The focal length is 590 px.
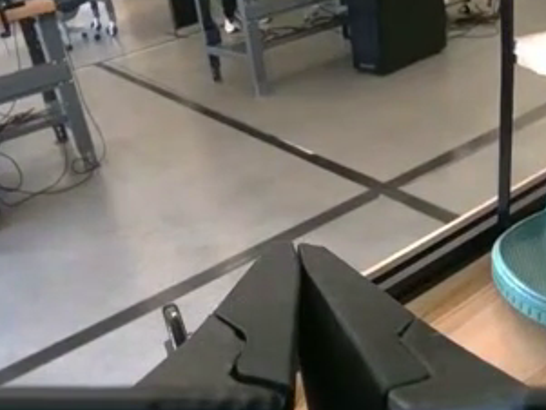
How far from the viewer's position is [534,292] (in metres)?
0.324

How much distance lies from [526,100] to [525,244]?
9.091 ft

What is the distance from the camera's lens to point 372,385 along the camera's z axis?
66mm

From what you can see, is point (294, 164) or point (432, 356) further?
point (294, 164)

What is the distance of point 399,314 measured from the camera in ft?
0.252

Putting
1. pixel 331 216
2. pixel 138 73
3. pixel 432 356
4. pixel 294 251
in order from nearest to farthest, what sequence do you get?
pixel 432 356 < pixel 294 251 < pixel 331 216 < pixel 138 73

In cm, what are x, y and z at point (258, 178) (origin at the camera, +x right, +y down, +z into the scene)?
(-6.7, -11.8, 259.5)

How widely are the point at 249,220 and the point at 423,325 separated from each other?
2.209m

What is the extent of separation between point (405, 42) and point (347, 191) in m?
1.620

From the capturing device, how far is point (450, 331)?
1.104 ft

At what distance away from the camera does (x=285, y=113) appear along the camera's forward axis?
325.5 centimetres

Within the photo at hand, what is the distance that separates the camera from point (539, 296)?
322mm

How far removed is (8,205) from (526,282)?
9.253 ft

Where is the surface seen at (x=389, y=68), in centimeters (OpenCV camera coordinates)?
(70.5, -83.8, 357.4)

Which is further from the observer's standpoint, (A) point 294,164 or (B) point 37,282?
(A) point 294,164

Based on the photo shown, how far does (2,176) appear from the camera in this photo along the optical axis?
3087mm

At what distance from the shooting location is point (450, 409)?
0.049 metres

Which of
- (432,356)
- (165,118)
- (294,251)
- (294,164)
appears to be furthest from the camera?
(165,118)

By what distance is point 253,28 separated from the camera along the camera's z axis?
134.96 inches

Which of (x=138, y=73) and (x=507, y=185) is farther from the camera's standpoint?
(x=138, y=73)

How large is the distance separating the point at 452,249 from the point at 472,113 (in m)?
2.637

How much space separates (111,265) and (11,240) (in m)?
0.604

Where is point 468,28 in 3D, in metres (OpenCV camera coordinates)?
(1.377, -1.248, 4.120)
